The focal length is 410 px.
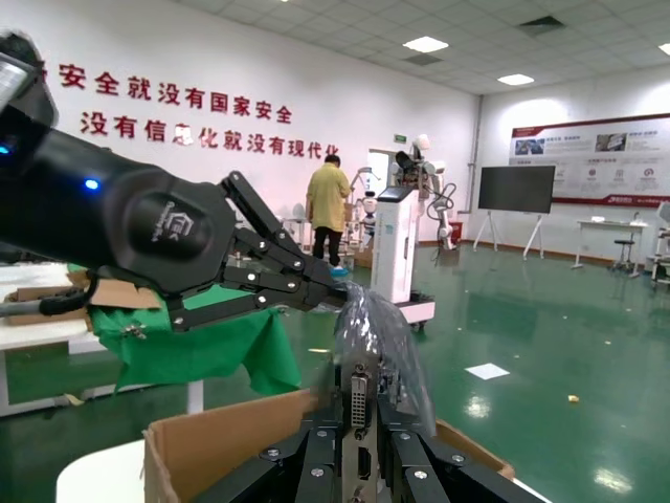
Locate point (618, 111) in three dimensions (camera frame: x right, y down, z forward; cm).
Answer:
(474.9, -241.0, 685.9)

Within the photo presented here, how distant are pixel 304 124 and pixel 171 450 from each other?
268.12 inches

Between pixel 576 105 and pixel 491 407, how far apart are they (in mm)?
7072

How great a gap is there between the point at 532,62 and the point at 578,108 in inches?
48.72

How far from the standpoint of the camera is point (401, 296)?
3411 millimetres

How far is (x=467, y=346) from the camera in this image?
3185mm

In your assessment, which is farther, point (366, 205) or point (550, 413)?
point (366, 205)

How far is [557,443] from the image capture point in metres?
1.952

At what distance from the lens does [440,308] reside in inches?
164.39

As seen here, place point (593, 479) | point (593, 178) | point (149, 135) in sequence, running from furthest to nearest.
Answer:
point (593, 178), point (149, 135), point (593, 479)

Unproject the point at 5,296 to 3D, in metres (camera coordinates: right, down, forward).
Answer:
(-1.157, 0.146, 1.416)

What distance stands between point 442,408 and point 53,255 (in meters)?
2.307

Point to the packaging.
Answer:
(380, 328)

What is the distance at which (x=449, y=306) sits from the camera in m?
4.278

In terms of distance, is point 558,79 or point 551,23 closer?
point 551,23

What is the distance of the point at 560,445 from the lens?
1935 mm

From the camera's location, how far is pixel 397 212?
3.242 meters

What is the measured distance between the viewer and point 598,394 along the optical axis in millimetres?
2470
